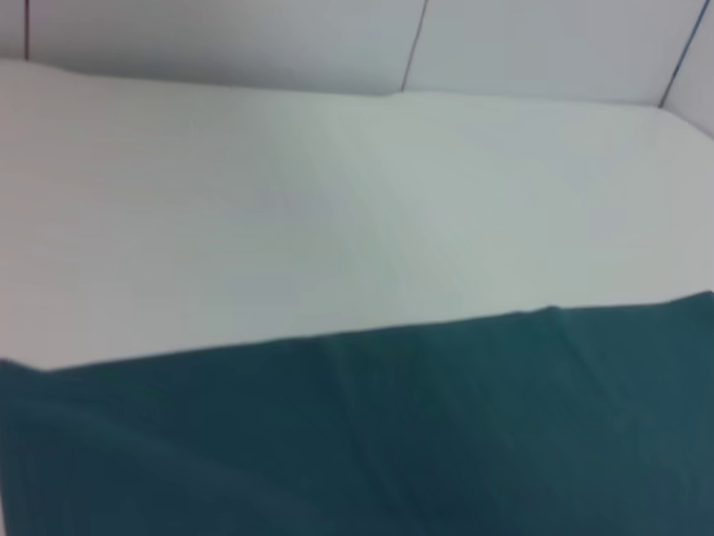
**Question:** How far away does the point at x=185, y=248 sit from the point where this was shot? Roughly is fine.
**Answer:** 53 centimetres

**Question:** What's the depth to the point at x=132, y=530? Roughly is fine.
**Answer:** 34 centimetres

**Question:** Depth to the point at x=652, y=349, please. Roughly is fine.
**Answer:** 56 centimetres

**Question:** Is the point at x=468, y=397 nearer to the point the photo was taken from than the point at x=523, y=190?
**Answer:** Yes

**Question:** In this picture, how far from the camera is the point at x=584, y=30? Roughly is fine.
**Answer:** 91 centimetres

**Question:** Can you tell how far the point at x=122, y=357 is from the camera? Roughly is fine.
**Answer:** 43 centimetres

